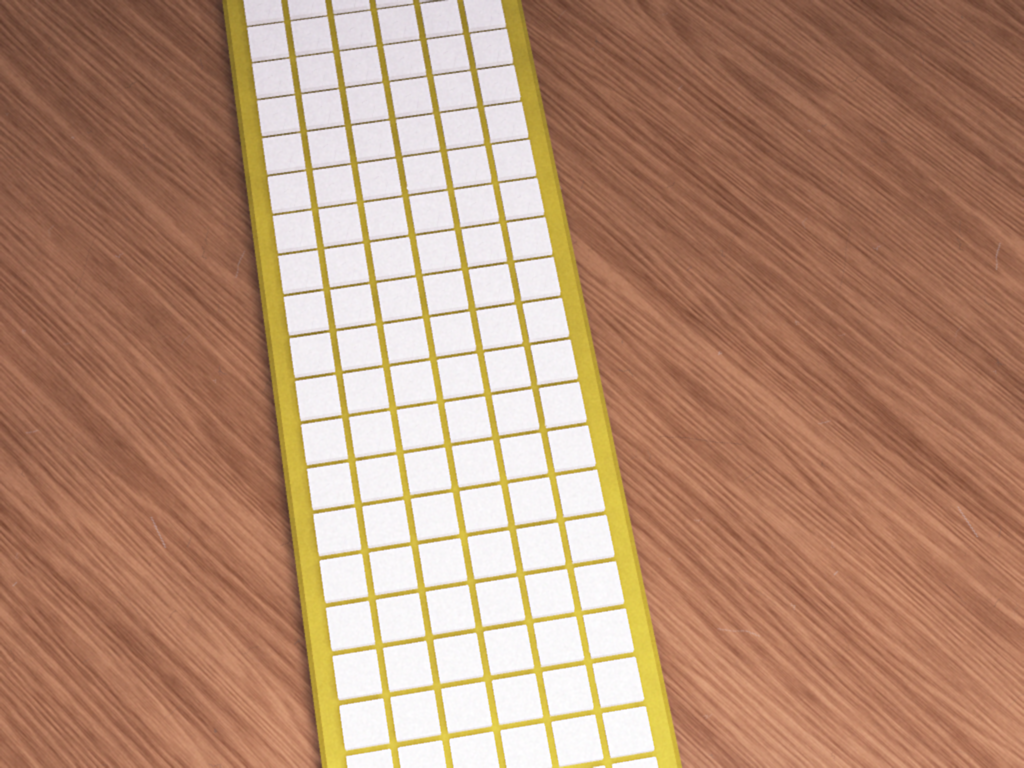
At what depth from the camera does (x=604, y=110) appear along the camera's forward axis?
2.644 ft

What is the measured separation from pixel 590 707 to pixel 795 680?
0.082m

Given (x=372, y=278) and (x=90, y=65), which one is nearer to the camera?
(x=372, y=278)

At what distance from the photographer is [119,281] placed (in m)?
0.769

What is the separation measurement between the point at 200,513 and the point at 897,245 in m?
0.311

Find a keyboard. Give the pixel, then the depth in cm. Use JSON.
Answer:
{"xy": [438, 395], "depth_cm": 73.4}

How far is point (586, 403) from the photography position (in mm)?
733

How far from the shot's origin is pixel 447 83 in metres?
0.791

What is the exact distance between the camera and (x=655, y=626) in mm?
710

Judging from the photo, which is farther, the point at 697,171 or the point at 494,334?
the point at 697,171

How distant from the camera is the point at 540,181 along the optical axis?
2.542 ft

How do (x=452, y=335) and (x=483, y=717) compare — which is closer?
(x=483, y=717)

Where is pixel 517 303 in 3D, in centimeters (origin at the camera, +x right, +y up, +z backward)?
(0.2, 3.3, -75.1)

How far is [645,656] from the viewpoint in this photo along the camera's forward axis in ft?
2.268

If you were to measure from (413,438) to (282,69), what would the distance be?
0.596 feet

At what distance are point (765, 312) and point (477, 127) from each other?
5.69 inches

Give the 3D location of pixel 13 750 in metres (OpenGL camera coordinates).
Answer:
(-0.186, -0.137, -0.688)

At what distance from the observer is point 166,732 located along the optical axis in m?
0.692
